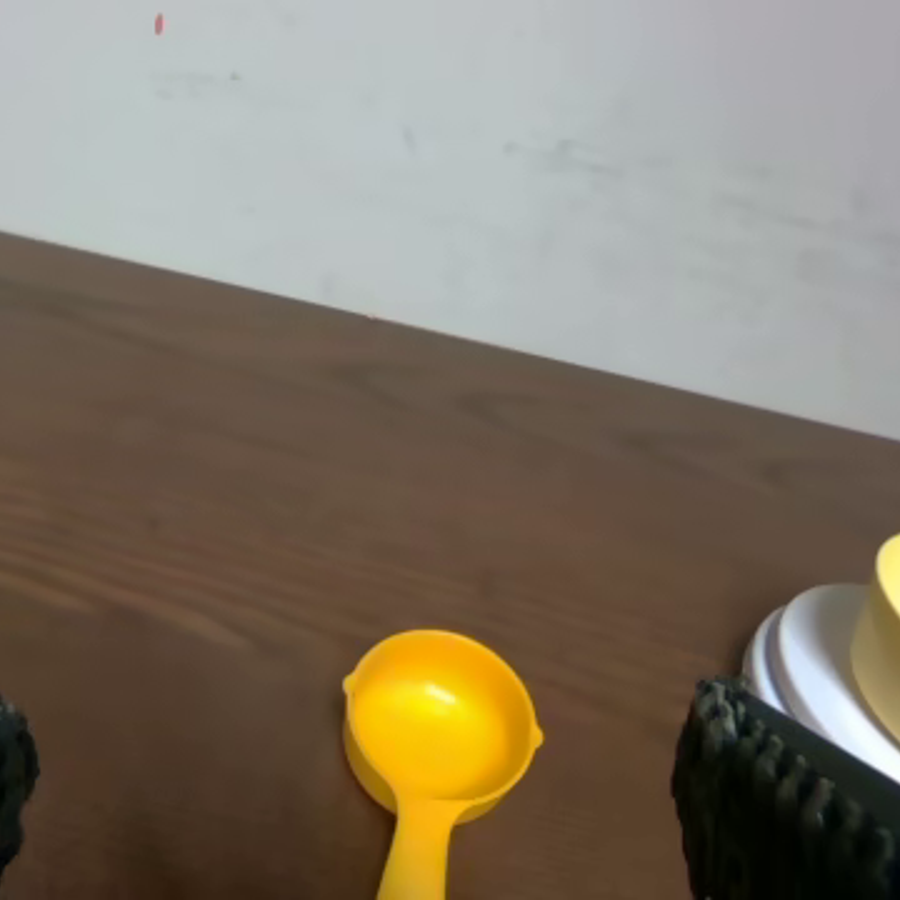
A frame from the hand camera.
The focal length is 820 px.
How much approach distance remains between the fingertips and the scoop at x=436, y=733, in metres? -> About 0.147 m.
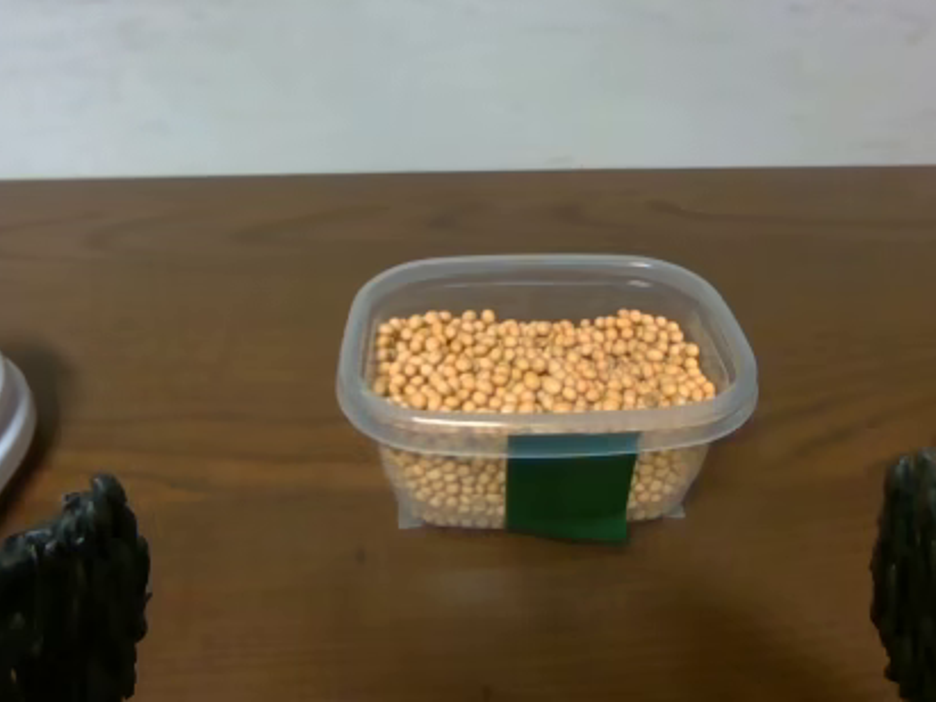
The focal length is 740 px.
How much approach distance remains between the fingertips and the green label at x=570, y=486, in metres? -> About 0.143 m.
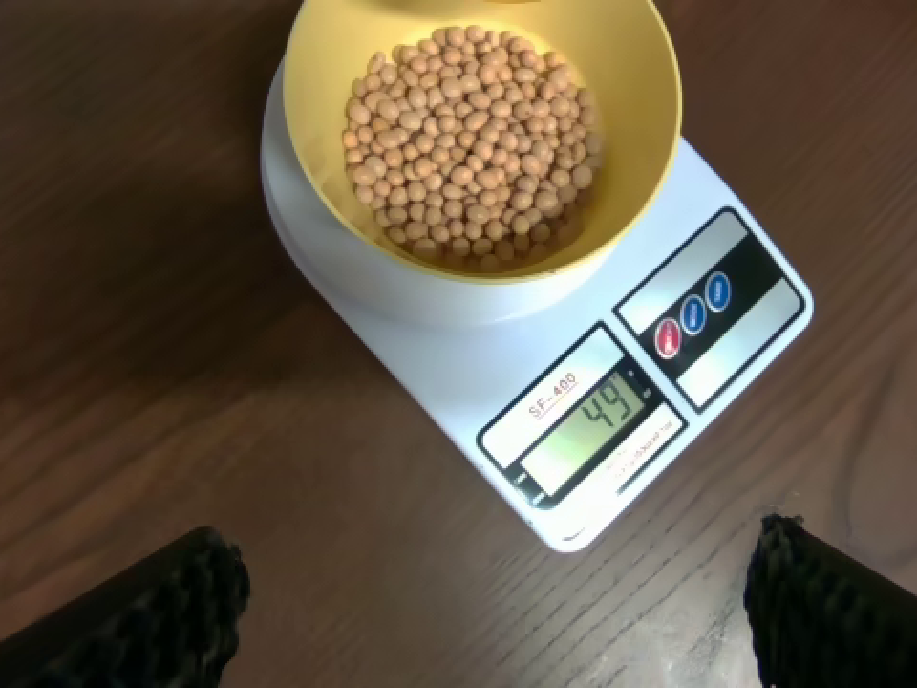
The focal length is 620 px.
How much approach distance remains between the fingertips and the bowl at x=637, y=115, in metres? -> About 0.148 m.
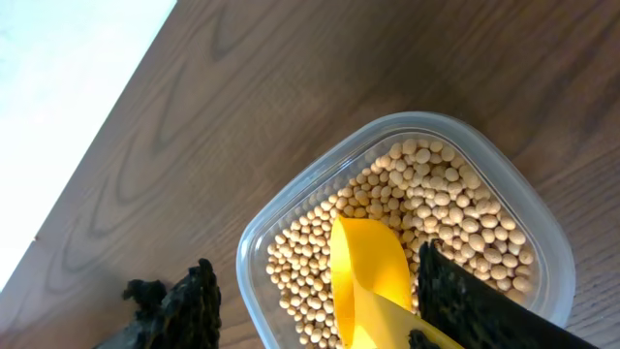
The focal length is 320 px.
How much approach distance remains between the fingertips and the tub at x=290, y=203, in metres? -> About 0.083 m.
